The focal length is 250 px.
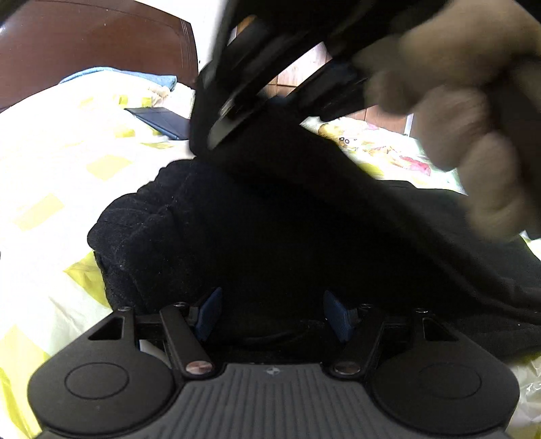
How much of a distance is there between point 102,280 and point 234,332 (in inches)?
3.87

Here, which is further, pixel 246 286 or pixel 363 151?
pixel 363 151

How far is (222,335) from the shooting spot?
4.81 inches

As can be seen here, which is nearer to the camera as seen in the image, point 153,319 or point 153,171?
point 153,319

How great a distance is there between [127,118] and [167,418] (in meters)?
0.496

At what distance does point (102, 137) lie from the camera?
0.299m

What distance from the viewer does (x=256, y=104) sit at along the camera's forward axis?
11.6cm

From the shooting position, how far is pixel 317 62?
1809mm

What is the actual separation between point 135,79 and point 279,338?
25.11 inches

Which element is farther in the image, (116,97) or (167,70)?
(167,70)

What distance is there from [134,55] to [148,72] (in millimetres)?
113

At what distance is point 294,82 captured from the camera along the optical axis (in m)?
1.938

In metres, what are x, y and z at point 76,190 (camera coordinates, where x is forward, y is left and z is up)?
(0.199, 0.202, 0.047)

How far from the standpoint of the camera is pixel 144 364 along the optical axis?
0.187 feet

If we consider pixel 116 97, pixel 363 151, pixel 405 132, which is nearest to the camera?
pixel 116 97

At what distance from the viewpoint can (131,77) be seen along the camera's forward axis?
44.1 centimetres

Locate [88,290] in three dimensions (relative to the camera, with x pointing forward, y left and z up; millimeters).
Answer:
(128, 119, -35)

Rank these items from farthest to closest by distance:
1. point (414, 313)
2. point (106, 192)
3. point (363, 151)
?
point (363, 151)
point (106, 192)
point (414, 313)

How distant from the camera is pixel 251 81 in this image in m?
0.101

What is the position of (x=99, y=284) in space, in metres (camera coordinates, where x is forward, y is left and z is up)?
(0.135, 0.114, -0.032)

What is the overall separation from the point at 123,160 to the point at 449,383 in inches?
13.46

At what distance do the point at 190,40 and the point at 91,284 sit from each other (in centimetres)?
146.5

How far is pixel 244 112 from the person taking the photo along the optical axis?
11.9 cm
